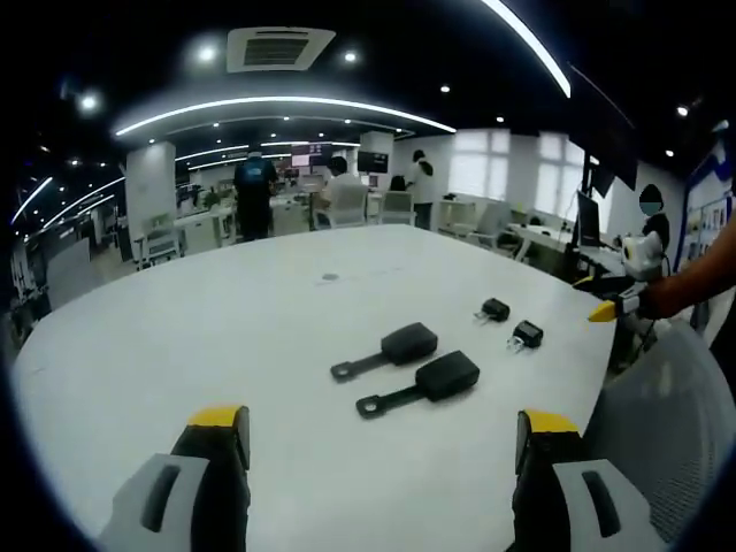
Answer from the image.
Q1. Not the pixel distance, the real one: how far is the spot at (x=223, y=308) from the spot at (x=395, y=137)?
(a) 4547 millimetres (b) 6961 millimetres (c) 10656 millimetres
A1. b

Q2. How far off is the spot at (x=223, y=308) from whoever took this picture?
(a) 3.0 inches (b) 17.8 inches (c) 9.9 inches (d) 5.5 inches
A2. b

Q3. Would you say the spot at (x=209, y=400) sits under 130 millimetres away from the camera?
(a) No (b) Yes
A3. a

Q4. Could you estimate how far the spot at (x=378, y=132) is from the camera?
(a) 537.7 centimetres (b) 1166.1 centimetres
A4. a

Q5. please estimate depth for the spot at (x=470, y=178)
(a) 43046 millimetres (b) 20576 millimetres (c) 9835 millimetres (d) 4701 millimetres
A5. d

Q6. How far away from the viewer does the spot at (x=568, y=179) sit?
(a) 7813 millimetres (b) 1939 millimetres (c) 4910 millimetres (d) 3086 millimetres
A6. d

